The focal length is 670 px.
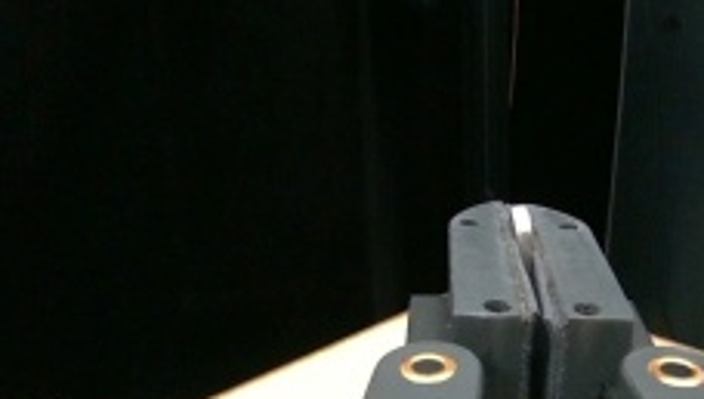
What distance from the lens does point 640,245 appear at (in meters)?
1.51

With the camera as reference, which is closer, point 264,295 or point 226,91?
point 226,91

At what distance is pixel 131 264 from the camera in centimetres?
117.1

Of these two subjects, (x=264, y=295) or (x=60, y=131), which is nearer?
(x=60, y=131)

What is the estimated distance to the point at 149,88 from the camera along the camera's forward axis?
1136mm

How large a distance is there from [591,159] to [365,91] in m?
0.53

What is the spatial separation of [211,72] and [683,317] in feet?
3.83

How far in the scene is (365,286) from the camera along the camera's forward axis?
148.2 cm

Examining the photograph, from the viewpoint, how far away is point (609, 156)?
1.44m

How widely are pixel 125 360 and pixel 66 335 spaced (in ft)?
0.35

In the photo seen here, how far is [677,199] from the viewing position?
4.704ft

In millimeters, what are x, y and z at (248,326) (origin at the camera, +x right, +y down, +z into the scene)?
(-192, 243, 1323)

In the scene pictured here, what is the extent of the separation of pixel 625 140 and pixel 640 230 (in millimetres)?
216

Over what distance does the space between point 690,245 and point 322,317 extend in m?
0.84

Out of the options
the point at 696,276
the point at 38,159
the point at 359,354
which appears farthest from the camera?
the point at 696,276

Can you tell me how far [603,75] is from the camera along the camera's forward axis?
140.1 cm

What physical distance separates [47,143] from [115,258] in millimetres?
208

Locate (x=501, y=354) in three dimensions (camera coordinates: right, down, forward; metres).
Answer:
(0.017, 0.018, 0.076)

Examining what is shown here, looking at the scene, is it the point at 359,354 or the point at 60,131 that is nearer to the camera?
the point at 359,354

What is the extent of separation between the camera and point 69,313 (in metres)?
1.13

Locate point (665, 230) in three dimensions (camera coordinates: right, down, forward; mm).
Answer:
(725, 71, 1466)

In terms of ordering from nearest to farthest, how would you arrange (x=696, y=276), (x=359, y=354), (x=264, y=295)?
(x=359, y=354), (x=264, y=295), (x=696, y=276)

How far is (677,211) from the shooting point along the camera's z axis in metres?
1.44
